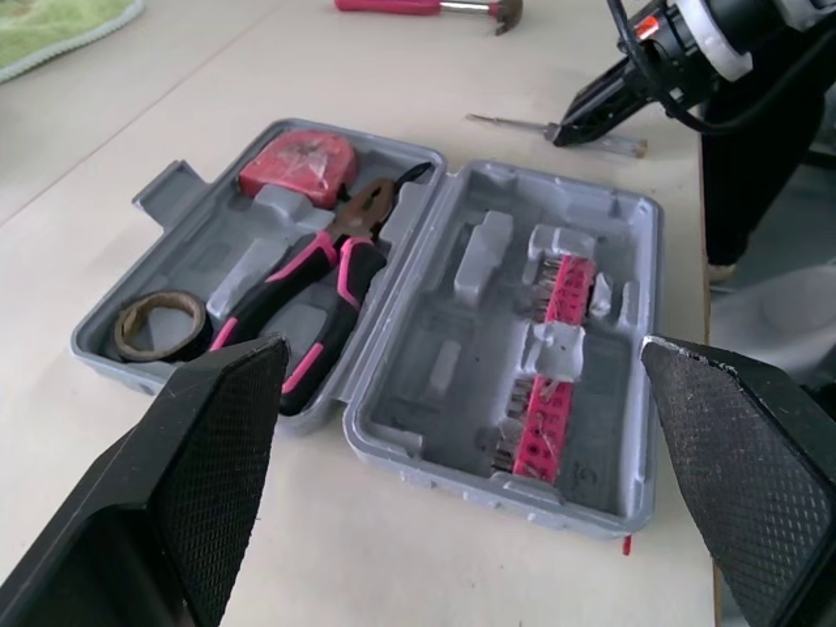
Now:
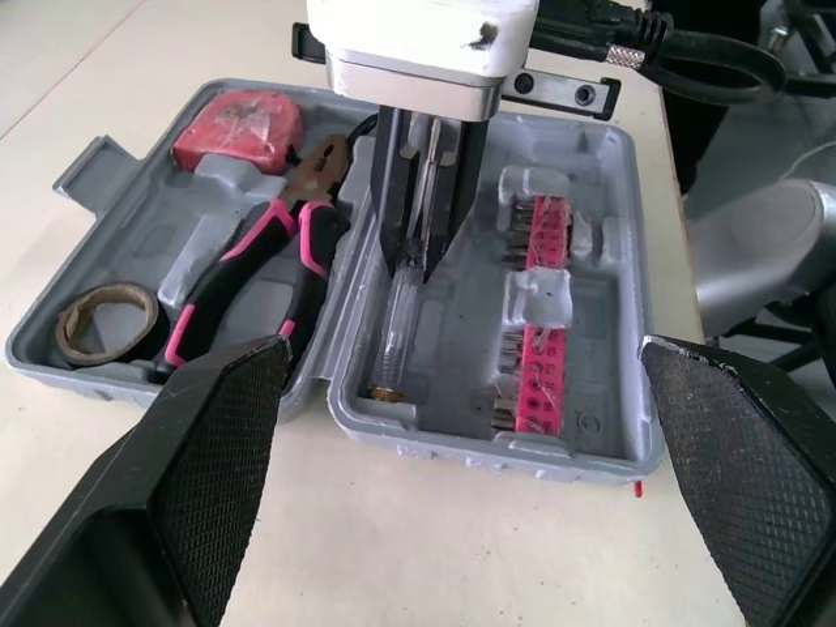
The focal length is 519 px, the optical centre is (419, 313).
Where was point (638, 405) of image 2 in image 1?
[633, 464]
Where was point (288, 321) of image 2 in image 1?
[317, 344]
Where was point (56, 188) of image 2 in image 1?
[134, 202]
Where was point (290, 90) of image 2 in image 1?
[350, 134]
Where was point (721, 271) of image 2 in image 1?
[749, 346]
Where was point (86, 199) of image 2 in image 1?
[158, 214]
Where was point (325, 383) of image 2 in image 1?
[343, 405]
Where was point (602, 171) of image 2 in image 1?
[631, 238]
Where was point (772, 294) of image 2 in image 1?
[800, 377]
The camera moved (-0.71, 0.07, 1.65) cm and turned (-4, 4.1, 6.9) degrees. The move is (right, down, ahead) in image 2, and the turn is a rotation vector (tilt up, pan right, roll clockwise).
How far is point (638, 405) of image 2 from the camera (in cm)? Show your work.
In image 1: (633, 464)
Lens distortion: small
With the camera's turn undone = (633, 464) rotated by (4, -4.1, -6.9) degrees = (601, 399)
Disparity in x = 601 - 638 = -37 px
Pixels from centre = 601 - 419 = 182 px
Depth = (focal length * move right - pixels from centre * move ahead) / disparity = (519 * (-0.71) - 182 * 1.65) / (-37) = (-368.49 - 300.3) / (-37) = -668.79 / (-37) = 18.1 cm
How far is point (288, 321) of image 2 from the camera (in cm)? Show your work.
In image 1: (317, 344)
Lens distortion: small
With the camera's turn undone = (317, 344) rotated by (4, -4.1, -6.9) degrees = (281, 322)
Disparity in x = 281 - 288 = -7 px, too small to triangulate
Depth ~ 20.3 cm
